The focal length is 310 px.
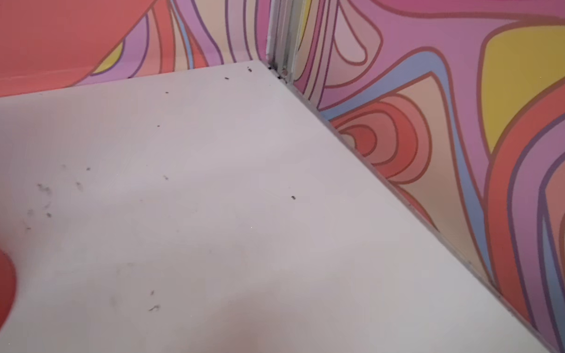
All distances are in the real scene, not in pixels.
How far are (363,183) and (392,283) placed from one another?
11.9 cm

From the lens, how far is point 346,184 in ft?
1.136

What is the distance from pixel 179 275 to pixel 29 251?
0.371 feet

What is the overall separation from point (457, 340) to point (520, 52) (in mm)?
214

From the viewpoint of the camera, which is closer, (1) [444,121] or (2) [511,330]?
(2) [511,330]

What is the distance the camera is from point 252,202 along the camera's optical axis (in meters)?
0.304

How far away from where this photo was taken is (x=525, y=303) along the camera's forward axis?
0.922 ft

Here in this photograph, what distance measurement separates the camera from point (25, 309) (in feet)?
0.669

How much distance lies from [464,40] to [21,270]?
395mm

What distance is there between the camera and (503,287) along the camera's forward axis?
29.5 cm

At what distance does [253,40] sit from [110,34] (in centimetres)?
20.4

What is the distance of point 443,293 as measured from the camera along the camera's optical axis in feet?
0.878

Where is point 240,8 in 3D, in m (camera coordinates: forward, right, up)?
(0.476, -0.062, 0.229)

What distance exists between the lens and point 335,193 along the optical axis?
0.333m

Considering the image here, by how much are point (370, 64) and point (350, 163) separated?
0.110 metres

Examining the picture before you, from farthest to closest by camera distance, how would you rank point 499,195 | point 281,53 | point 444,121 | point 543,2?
point 281,53 > point 444,121 > point 499,195 > point 543,2

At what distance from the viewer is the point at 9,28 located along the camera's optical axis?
0.353 metres

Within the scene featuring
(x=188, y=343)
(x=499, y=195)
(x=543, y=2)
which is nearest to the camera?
(x=188, y=343)

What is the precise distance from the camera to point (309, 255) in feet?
0.892

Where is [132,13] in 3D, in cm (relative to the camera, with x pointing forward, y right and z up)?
(41.0, -19.0, 19.2)

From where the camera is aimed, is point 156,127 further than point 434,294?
Yes

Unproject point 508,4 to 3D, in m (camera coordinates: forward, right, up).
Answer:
(0.249, 0.173, 0.122)
